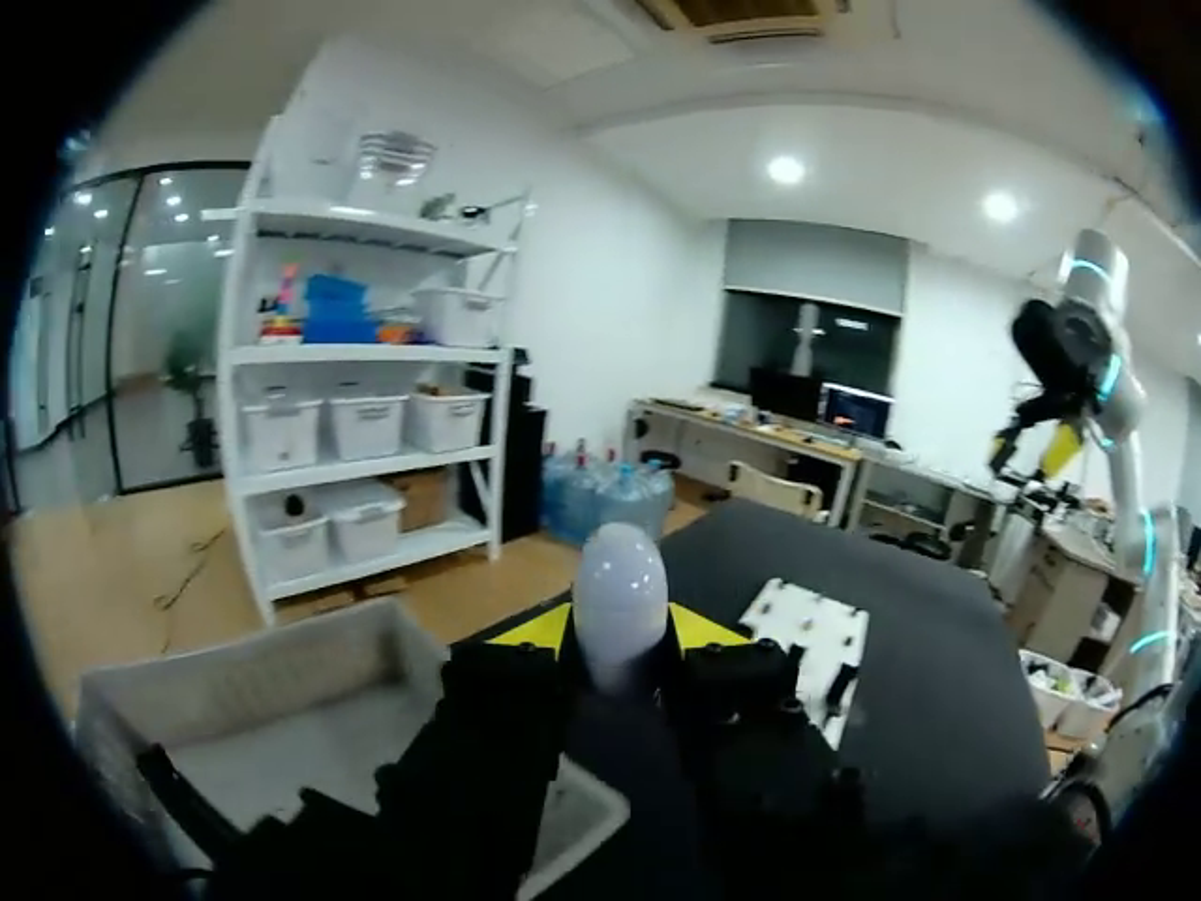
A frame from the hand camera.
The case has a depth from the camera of nine centimetres.
